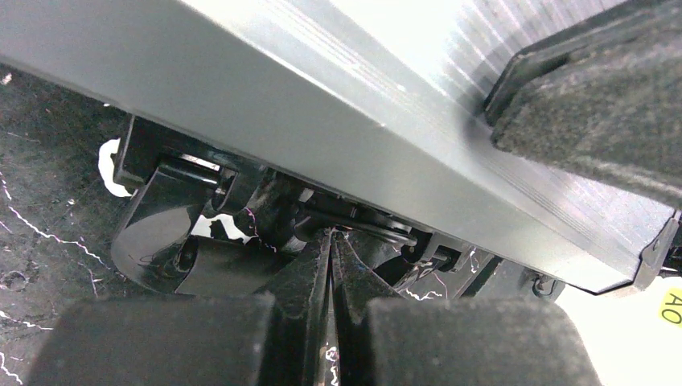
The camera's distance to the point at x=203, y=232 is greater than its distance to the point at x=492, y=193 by 2.7 inches.
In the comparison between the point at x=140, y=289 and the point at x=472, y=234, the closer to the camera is the point at x=472, y=234.
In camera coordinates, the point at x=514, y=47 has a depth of 2.4 inches.
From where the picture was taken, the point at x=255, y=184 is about 4.0 inches away.
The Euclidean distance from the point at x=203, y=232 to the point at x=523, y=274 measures 11.8 inches.
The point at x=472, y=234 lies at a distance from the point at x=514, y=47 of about 1.7 inches.
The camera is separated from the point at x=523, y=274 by 12.7 inches.
